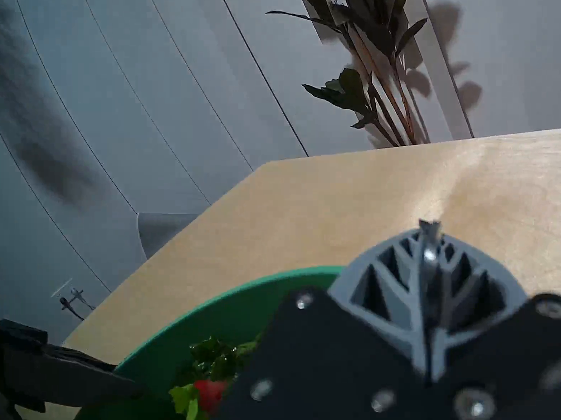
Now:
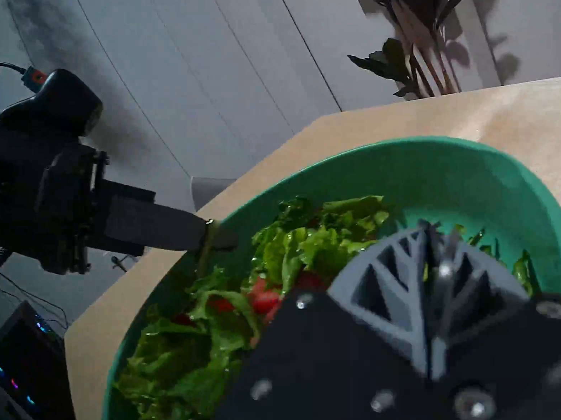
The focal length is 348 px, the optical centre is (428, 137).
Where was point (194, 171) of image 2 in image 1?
[141, 207]
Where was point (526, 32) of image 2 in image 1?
[488, 60]
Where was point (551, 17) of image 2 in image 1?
[513, 45]
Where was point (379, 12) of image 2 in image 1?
[336, 39]
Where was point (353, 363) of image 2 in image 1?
on the gripper
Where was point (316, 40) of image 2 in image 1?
[271, 66]
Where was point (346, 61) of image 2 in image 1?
[302, 90]
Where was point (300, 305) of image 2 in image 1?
on the gripper
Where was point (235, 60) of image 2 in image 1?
[185, 88]
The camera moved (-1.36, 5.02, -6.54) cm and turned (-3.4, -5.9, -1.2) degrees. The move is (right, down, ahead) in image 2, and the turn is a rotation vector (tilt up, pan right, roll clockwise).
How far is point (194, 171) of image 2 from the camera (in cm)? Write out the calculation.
In image 1: (141, 207)
Lens distortion: too large to triangulate
Depth by eye ≈ 209.7 cm
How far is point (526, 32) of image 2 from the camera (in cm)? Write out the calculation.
In image 1: (488, 60)
Lens distortion: small
Corrected for the turn = (488, 60) rotated by (3.4, 5.9, 1.2) degrees = (529, 38)
Parallax in y = 38 − 32 = 6 px, too small to triangulate
Depth by eye ≈ 156.0 cm
